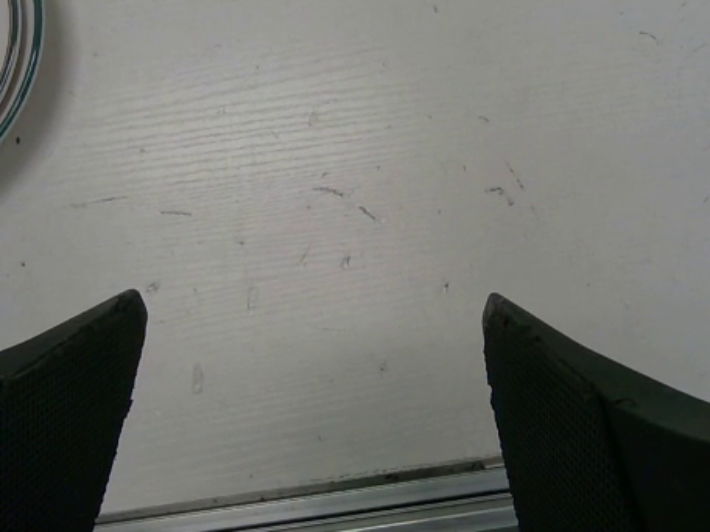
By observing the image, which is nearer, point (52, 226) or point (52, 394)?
point (52, 394)

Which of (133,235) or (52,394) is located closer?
(52,394)

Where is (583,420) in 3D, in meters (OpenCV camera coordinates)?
(0.033, 0.023, 0.091)

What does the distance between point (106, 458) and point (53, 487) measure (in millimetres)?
23

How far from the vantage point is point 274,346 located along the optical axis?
11.94 inches

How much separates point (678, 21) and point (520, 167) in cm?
11.6

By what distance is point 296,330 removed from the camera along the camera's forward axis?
11.96 inches

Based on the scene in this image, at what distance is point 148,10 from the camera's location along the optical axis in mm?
319

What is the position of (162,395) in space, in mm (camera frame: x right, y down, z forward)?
(-95, 64, 301)

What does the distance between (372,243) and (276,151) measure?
6.9 cm

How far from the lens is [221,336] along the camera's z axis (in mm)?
304

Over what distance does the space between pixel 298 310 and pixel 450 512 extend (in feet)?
0.40

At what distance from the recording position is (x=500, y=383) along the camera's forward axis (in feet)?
0.44

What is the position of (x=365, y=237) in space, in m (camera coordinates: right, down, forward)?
(0.005, -0.015, 0.307)

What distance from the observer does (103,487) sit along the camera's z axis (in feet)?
0.41

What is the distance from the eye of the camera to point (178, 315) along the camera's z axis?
305mm

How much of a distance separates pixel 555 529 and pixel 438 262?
20.9 cm

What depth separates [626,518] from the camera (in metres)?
0.08

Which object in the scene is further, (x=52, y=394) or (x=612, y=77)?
(x=612, y=77)

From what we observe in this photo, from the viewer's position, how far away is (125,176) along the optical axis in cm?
31.1

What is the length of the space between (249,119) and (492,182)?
5.08 inches
